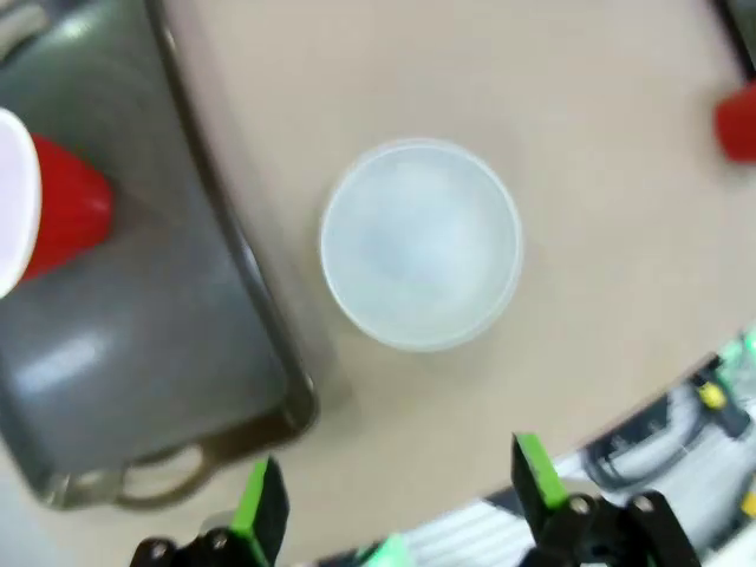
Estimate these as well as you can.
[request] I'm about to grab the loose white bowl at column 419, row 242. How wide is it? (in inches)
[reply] 5.0 inches
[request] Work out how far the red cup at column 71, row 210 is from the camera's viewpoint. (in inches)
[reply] 7.3 inches
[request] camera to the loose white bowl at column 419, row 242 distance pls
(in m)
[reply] 0.256 meters
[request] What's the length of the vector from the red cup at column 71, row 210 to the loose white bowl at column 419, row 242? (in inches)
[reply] 7.9 inches
